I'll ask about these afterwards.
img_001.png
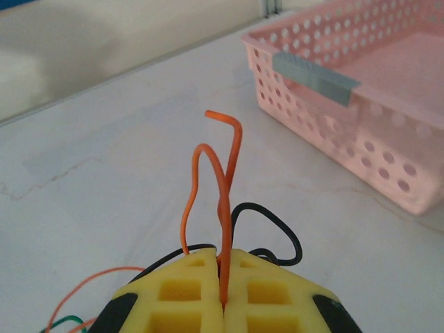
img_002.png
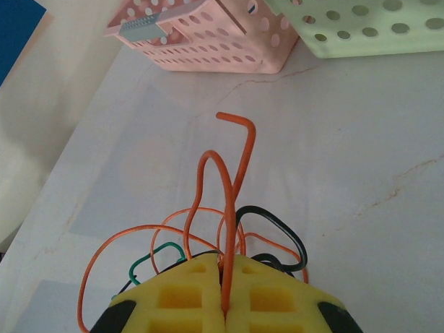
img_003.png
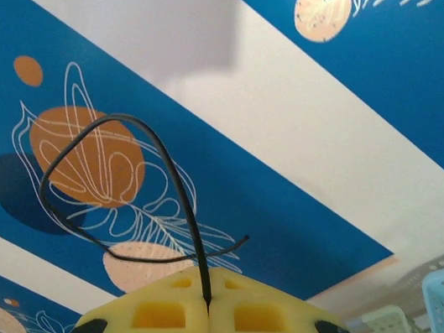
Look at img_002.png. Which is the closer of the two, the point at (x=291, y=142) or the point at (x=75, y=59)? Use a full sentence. Of the point at (x=291, y=142) and the point at (x=75, y=59), nearest the camera position is the point at (x=291, y=142).
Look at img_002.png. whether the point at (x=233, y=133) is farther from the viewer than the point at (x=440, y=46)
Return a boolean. True
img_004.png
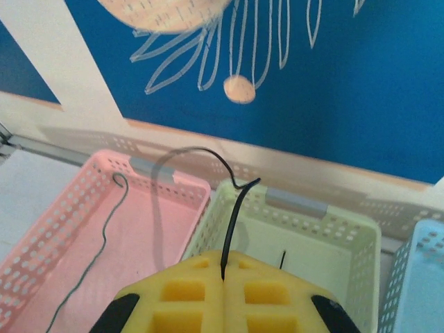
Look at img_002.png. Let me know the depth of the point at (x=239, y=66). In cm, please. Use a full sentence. From the lens, the point at (x=239, y=66) is about 24 cm away.
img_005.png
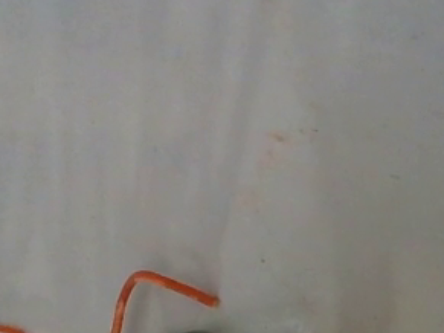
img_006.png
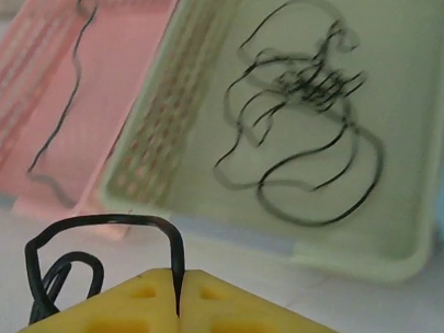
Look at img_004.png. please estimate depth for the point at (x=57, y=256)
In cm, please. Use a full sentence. Relative to the camera, the point at (x=57, y=256) sits at a depth of 41 cm.
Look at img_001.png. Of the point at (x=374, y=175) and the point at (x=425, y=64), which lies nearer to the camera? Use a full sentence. Between the point at (x=374, y=175) and the point at (x=425, y=64), the one more in the foreground is the point at (x=374, y=175).
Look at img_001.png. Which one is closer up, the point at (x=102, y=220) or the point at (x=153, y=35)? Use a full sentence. Between the point at (x=153, y=35) and the point at (x=102, y=220), the nearer to the camera turns out to be the point at (x=102, y=220).
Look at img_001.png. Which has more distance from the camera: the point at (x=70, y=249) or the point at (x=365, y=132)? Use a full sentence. In terms of distance to the camera, between the point at (x=365, y=132) and the point at (x=70, y=249) the larger belongs to the point at (x=70, y=249).
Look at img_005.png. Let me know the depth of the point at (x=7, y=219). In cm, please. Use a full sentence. The picture puts the point at (x=7, y=219) at a depth of 15 cm.
